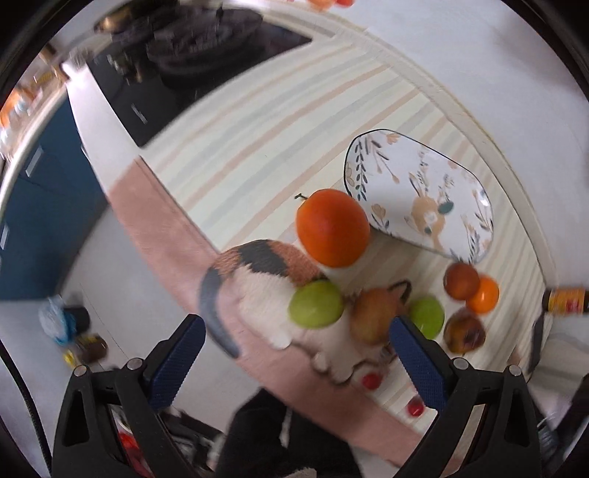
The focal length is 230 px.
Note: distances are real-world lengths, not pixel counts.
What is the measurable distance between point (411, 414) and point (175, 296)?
1.266ft

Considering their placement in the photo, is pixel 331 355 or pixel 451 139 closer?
pixel 331 355

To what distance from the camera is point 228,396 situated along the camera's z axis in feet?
3.231

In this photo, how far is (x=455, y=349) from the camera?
0.777 feet

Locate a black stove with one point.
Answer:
[184,66]

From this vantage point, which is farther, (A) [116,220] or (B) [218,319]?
(A) [116,220]

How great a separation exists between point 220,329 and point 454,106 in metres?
0.547

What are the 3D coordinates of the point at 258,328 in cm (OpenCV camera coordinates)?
(-4.6, 9.6, 26.4)

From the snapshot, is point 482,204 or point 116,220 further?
point 116,220

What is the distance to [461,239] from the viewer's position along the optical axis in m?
0.282

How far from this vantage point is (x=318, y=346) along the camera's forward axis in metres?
0.265

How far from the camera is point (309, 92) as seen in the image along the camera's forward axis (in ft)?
0.996

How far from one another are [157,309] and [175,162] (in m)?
1.010

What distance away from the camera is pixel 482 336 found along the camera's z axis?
218mm

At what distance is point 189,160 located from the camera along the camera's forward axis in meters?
0.282

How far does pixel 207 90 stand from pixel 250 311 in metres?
0.364

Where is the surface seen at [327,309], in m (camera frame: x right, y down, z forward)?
(0.032, 0.061, 0.226)

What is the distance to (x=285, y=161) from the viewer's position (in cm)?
28.8
